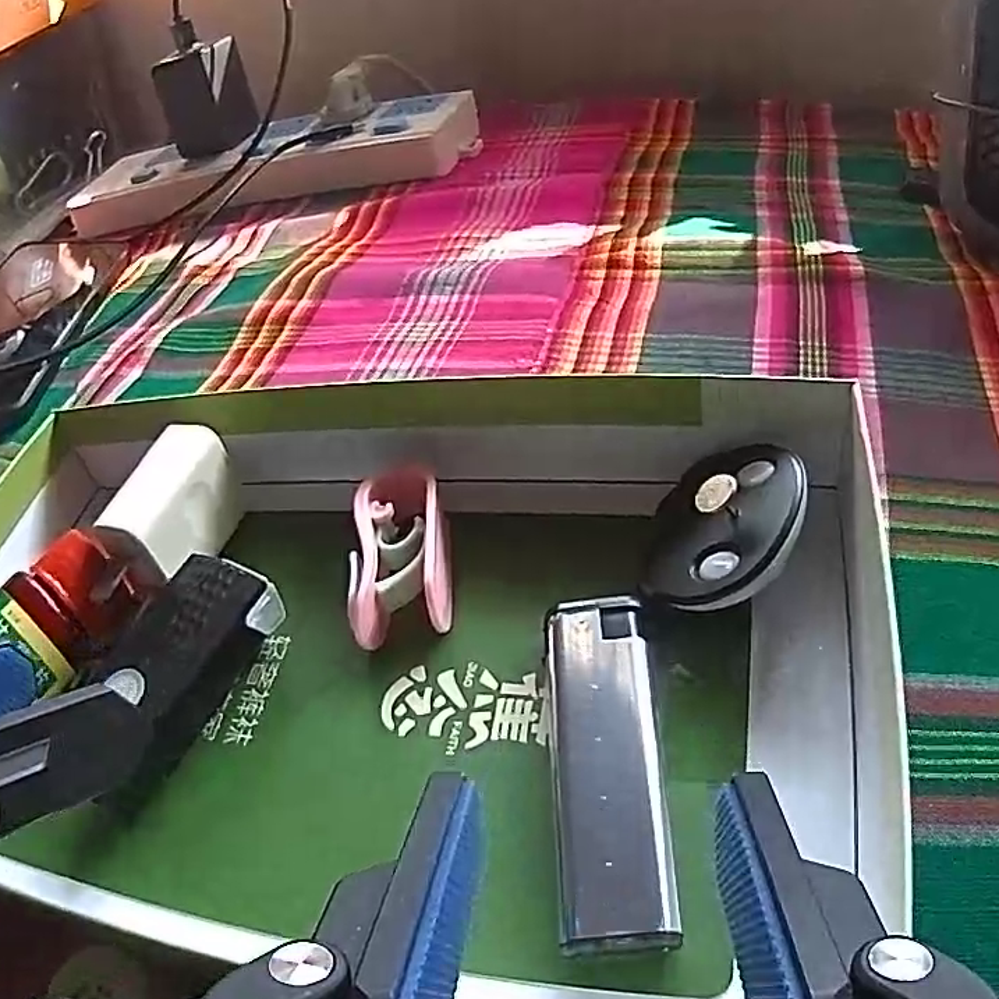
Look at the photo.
When a scanner sweeps this picture from top to bottom, does it reach the pink clip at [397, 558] earlier than the white power strip?
no

Does the white power strip miss out on being the more distant of it and the pink clip from the lens?
no

